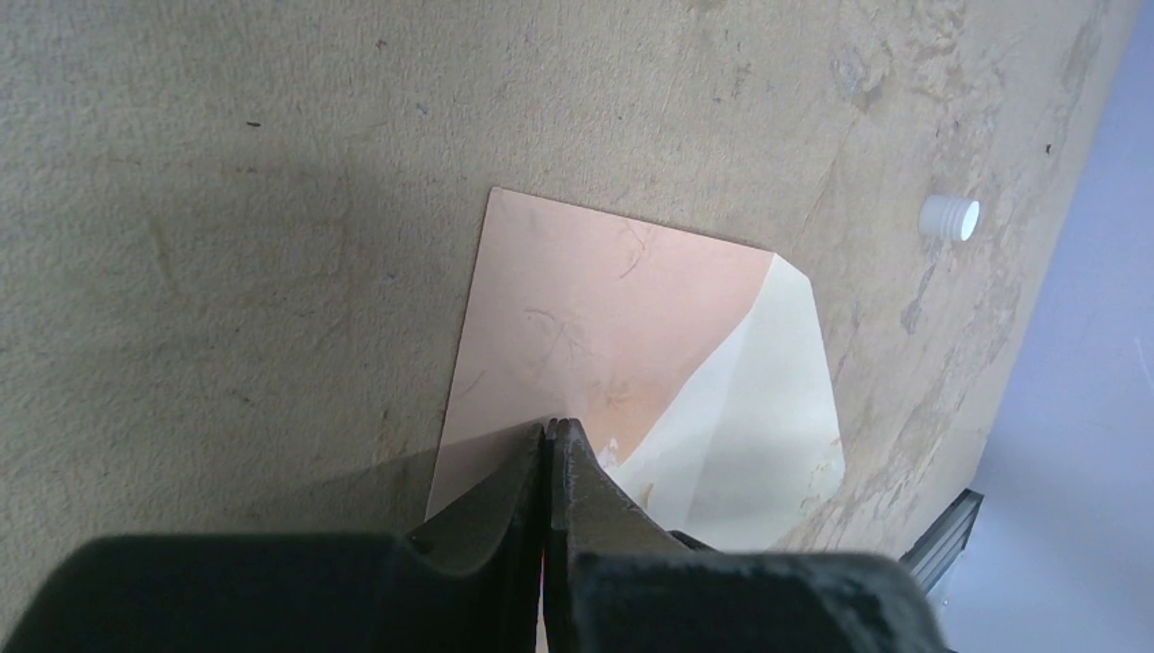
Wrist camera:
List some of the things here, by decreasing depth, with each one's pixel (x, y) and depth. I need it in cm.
- black plastic part: [928, 559], 58.0 cm
- white plastic bottle cap: [953, 218], 28.0 cm
- pink folded paper: [693, 366], 18.7 cm

